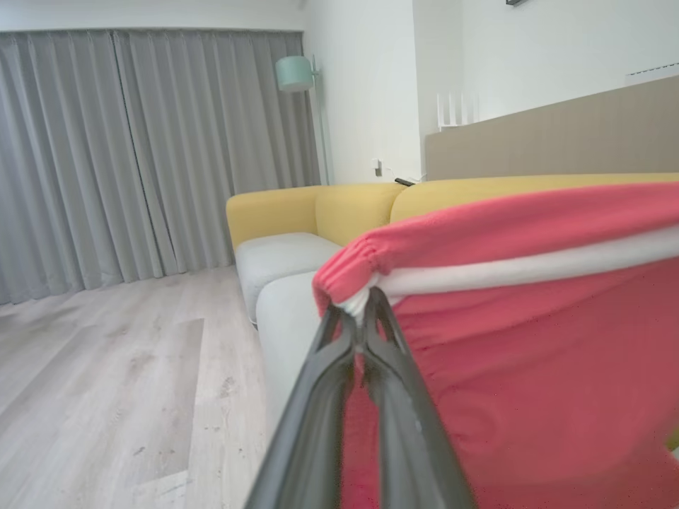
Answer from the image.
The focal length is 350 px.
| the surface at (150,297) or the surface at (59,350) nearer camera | The surface at (59,350). |
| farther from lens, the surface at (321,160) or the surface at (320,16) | The surface at (321,160). |
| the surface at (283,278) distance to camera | 5 ft. |
